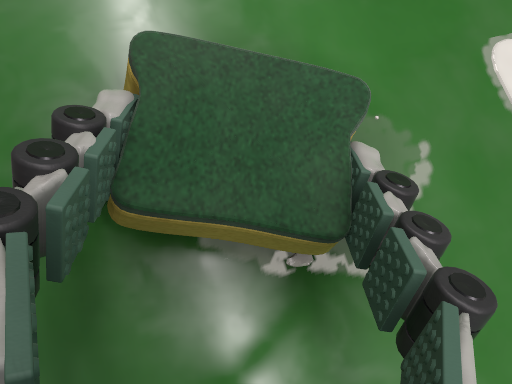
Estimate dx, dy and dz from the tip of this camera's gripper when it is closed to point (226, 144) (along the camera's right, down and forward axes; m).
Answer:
(-0.004, -0.006, -0.005)

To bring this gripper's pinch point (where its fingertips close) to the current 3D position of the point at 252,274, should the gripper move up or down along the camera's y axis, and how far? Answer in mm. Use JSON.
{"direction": "down", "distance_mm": 43}

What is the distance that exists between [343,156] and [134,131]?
70mm

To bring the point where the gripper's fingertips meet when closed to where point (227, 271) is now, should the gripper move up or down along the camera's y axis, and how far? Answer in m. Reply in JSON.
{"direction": "down", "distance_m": 0.041}

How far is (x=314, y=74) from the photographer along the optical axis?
16.0cm

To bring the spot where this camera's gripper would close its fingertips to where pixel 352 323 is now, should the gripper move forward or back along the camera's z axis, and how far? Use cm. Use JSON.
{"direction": "forward", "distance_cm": 2.5}

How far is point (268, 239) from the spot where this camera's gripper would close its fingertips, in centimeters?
2.9

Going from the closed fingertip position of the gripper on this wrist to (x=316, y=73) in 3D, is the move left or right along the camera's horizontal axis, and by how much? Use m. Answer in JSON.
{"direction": "right", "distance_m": 0.028}

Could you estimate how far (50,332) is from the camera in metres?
0.151

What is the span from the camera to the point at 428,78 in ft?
0.714

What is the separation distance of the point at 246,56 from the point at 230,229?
0.063 m

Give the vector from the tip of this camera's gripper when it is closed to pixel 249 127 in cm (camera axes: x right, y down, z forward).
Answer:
(0.3, -1.2, -0.1)

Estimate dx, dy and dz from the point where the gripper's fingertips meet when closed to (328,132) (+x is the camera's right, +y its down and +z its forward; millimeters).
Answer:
(31, -11, 3)

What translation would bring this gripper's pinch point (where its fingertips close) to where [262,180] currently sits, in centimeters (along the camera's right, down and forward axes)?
(0.8, 0.6, -0.6)

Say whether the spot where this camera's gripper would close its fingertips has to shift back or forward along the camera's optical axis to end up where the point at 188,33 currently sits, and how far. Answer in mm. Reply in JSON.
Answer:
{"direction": "forward", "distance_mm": 48}

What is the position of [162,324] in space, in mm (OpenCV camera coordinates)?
(-35, 49, 159)

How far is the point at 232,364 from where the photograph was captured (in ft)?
0.526

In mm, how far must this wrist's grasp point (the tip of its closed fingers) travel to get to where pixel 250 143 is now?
8

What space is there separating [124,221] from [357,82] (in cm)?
9.8

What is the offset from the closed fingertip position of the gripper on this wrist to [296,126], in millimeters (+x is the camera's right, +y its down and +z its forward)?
(20, -13, 2)
